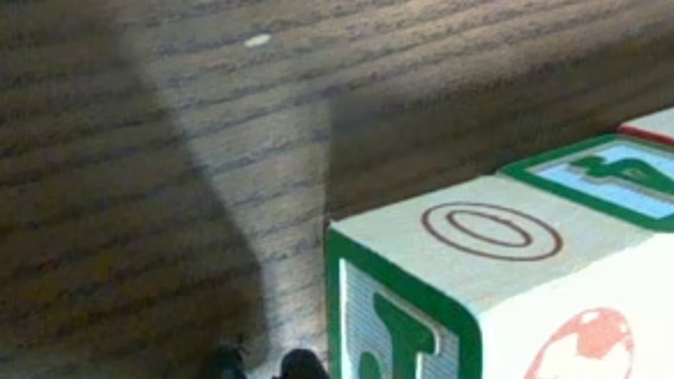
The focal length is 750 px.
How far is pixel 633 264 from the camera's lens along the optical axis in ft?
0.301

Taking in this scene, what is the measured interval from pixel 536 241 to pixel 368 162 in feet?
0.080

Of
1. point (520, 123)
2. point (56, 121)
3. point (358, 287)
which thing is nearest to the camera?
point (56, 121)

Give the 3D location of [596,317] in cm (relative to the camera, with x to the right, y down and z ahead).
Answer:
(2.9, 1.4, 9.0)

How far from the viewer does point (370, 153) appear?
10.4 centimetres

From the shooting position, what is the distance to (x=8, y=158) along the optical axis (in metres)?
0.076

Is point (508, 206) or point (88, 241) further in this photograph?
point (508, 206)

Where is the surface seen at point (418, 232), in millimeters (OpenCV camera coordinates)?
(10, 5, 97)

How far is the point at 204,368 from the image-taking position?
86 millimetres

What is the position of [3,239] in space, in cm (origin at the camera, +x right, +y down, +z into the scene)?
(-3.6, 0.5, 7.8)

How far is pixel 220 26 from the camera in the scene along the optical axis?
3.37 inches

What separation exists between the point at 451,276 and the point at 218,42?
0.123ft

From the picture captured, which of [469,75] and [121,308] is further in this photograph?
[469,75]

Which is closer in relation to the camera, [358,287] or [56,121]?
[56,121]

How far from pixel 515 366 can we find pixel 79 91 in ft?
0.182

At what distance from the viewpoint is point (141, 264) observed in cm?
8.9

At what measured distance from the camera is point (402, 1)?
100mm

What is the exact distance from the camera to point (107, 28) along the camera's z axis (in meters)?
0.078

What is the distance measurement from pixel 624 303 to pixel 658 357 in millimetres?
12

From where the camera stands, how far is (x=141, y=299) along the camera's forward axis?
0.090 metres

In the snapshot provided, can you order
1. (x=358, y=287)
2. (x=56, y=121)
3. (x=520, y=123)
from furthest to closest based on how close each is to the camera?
1. (x=520, y=123)
2. (x=358, y=287)
3. (x=56, y=121)

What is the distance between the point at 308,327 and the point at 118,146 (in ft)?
0.130

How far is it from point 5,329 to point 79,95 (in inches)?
1.08
